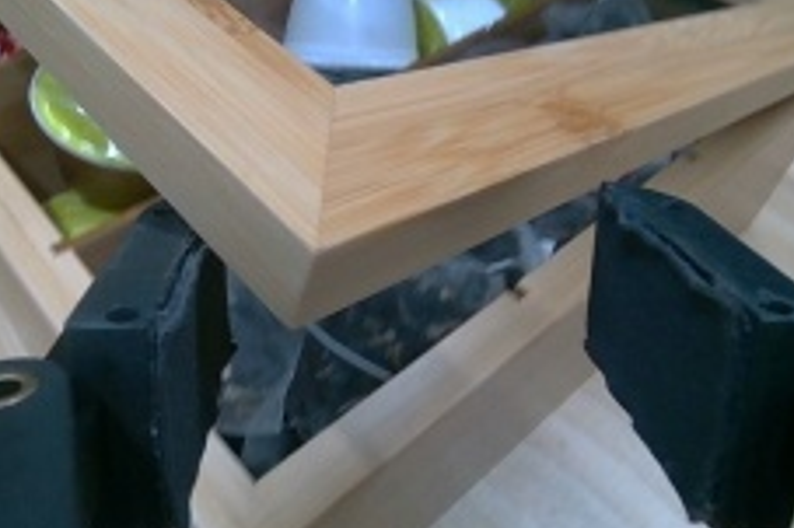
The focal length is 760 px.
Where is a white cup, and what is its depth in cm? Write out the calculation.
Pixel: (348, 29)
Edges: (292, 12), (410, 12)
Apparent size = 410 - 292 = 118 px
Physical size: about 3.8 cm
Depth = focal length * physical size / apparent size = 760 * 3.8 / 118 = 24.5 cm
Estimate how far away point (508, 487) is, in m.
0.207
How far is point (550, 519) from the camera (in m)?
0.202
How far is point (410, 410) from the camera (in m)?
0.142
